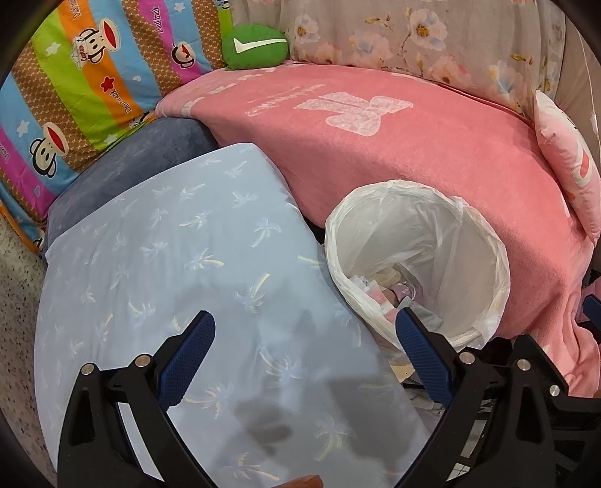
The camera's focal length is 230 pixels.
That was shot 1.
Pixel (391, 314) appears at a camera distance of 14.3 inches.
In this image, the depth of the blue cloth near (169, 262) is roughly 11.4 inches.
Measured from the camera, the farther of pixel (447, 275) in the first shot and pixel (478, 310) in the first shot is pixel (447, 275) in the first shot.
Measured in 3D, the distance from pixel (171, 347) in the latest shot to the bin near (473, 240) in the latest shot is 14.9 inches.
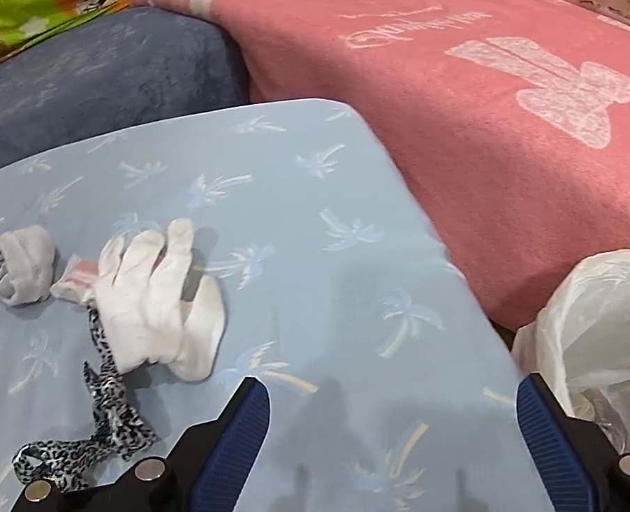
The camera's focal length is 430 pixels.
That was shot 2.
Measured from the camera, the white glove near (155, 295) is 9.6 inches away.
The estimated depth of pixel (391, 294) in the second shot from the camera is 10.8 inches.
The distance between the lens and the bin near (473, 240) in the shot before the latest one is 11.2 inches.
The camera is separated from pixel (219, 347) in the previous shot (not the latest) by 8.6 inches.
